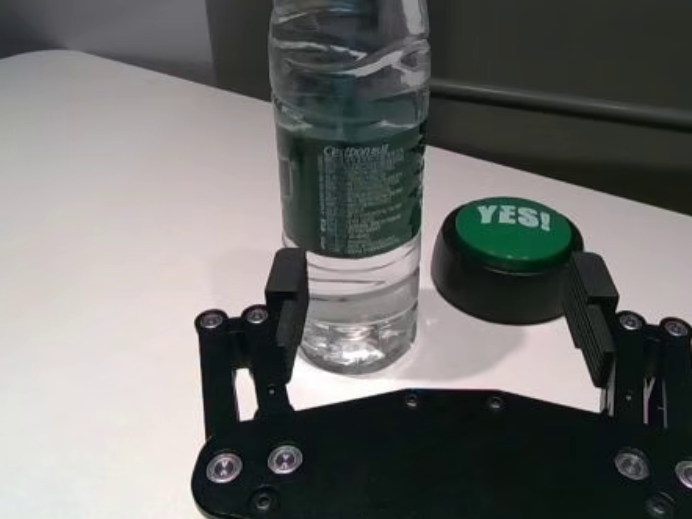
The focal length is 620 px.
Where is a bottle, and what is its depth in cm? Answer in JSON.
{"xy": [349, 52], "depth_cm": 20.3}
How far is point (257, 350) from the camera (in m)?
0.141
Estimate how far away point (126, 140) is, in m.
0.506
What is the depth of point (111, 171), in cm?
46.0
